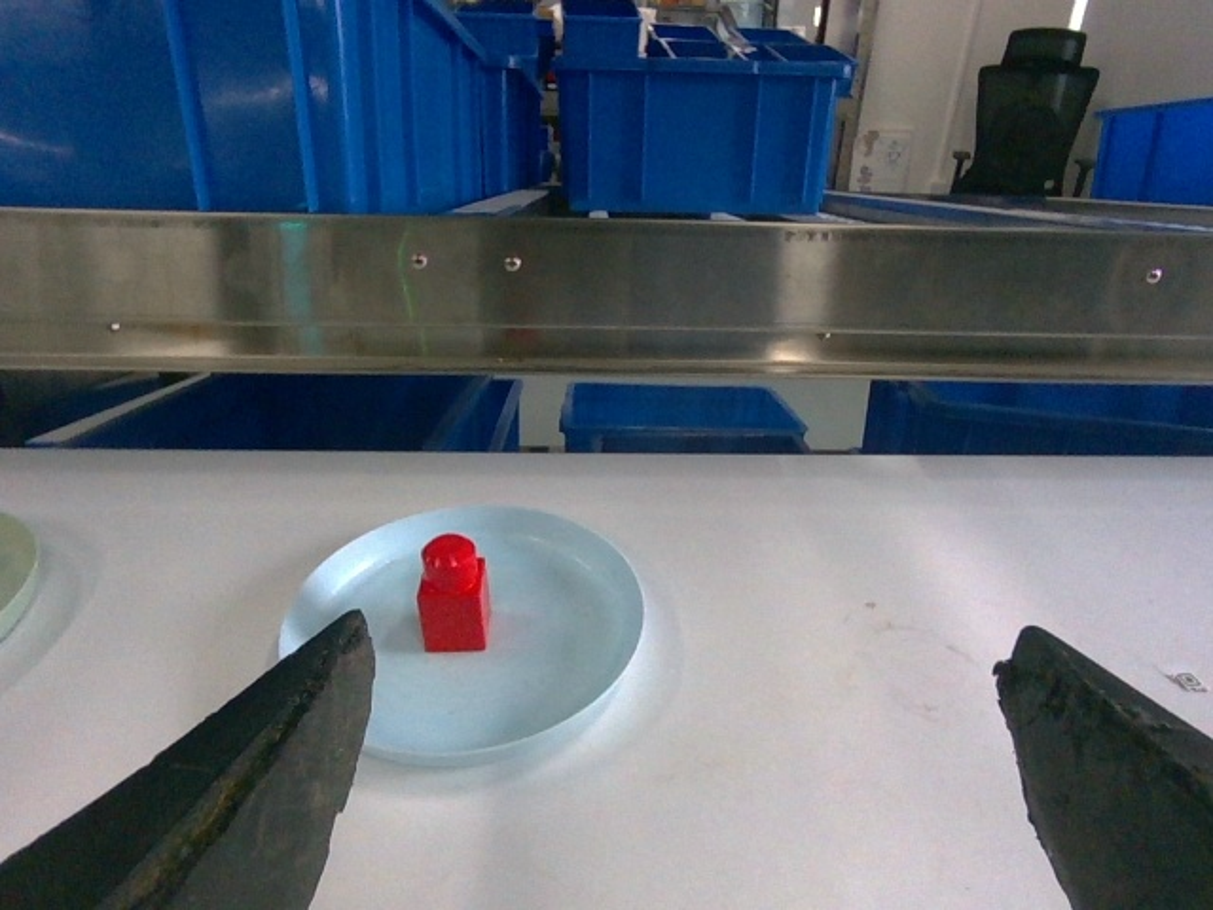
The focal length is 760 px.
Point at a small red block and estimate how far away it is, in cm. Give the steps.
Position in the image: (453, 596)
Edges: (453, 533), (453, 651)
Size in the image = 651 − 533 = 118 px
Actual size ≈ 6.1 cm
Distance from the camera = focal length × actual size / size in the image = 760 × 6.1 / 118 = 39.3 cm
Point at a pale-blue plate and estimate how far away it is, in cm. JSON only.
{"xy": [571, 655], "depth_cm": 38.4}
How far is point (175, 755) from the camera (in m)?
0.07
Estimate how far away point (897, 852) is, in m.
0.30
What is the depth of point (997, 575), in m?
0.46
